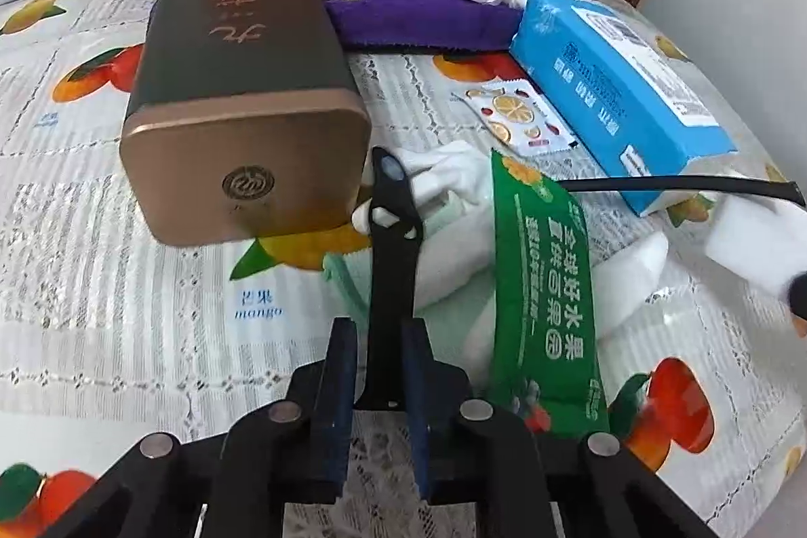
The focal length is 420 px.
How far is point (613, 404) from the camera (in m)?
0.14
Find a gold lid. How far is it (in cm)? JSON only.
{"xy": [245, 155], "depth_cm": 12.5}
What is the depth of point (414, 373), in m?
0.09
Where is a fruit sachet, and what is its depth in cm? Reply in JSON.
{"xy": [519, 117], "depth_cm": 23.4}
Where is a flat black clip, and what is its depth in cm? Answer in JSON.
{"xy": [388, 243], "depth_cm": 13.2}
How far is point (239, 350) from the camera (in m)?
0.13
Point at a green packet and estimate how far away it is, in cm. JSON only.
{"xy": [546, 290], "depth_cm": 14.0}
